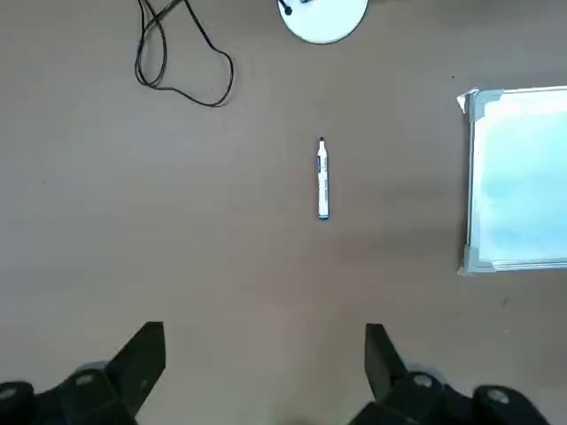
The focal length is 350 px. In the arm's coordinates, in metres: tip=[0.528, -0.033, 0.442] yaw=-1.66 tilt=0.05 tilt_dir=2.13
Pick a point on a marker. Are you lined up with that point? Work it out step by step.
Marker: at (322, 182)
Where the gripper would land: (294, 207)
Error right in the image: about 0.047 m
Error up in the image: about 0.042 m
Image right, in the arm's axes = (cos(yaw), sin(yaw)) = (cos(-1.66), sin(-1.66)) = (-0.089, -0.996)
Image up, in the arm's axes = (-sin(yaw), cos(yaw)) = (0.996, -0.089)
Move = error right * image right + error up * image up = 0.047 * (-0.089, -0.996) + 0.042 * (0.996, -0.089) = (0.038, -0.051) m
Target = tip + move = (0.528, -0.033) + (0.038, -0.051) = (0.566, -0.084) m
Distance to move = sqrt(0.038^2 + (-0.051)^2) = 0.064 m
Lined up (within 0.02 m)? 0.064 >= 0.02, so no
